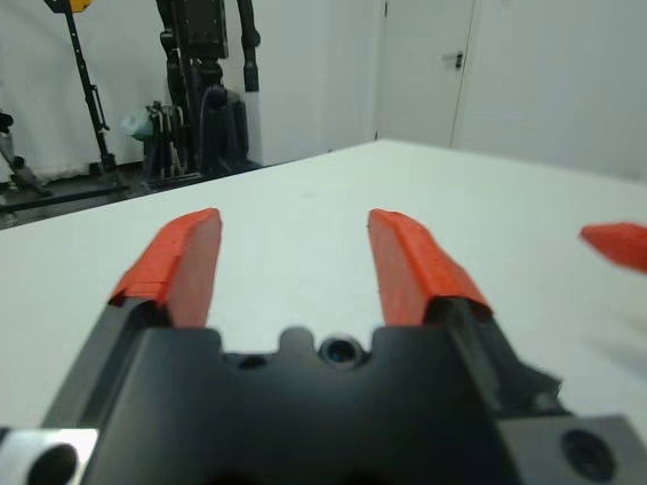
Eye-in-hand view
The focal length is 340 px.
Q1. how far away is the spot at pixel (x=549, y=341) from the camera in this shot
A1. The camera is 287 mm from the spot at pixel (x=549, y=341).

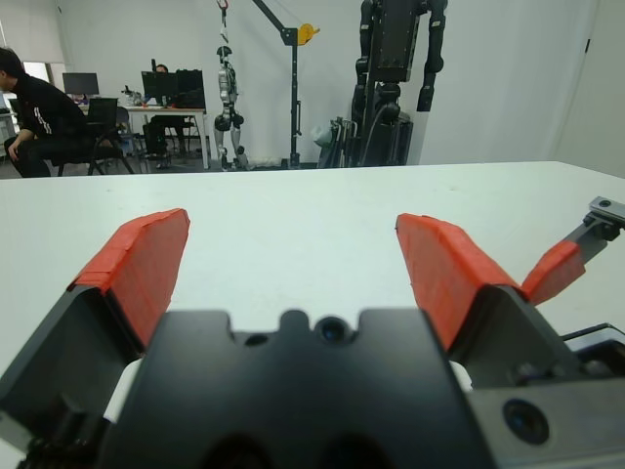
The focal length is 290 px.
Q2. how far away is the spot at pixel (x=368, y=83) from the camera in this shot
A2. The camera is 1521 mm from the spot at pixel (x=368, y=83).

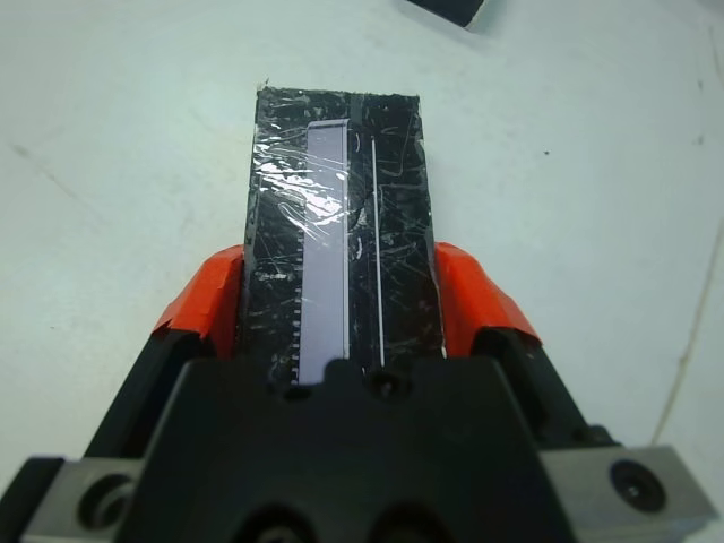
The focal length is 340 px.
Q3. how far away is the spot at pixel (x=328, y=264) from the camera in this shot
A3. The camera is 102 mm from the spot at pixel (x=328, y=264).

